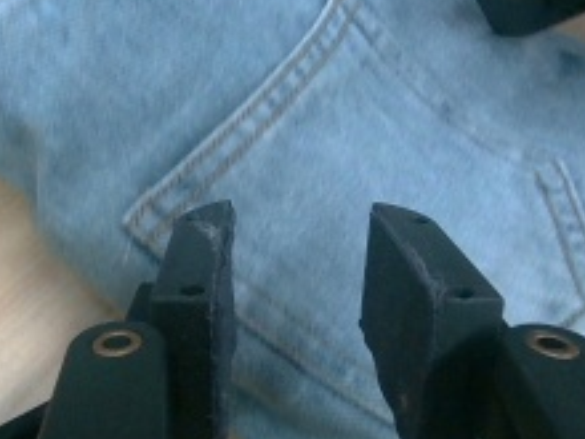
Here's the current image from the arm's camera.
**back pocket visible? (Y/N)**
Y

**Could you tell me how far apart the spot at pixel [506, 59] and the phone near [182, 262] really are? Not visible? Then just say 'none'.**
none

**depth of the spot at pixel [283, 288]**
roughly 13.0 cm

